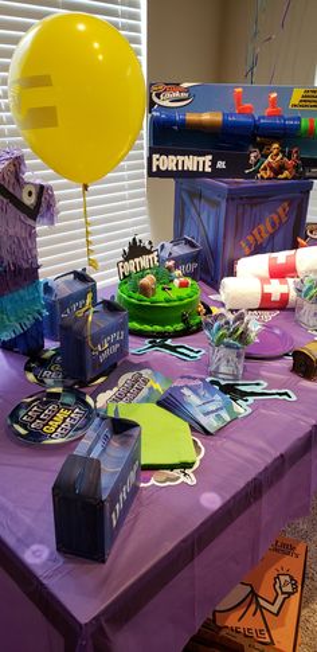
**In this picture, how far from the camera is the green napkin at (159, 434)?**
1.23 metres.

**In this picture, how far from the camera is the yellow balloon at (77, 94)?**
1.40 metres.

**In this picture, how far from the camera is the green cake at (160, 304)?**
1.58 metres.

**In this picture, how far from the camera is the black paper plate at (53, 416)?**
1.29 metres.

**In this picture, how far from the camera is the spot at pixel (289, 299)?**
1.73 metres.

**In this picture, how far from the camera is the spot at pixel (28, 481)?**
1.15 metres.

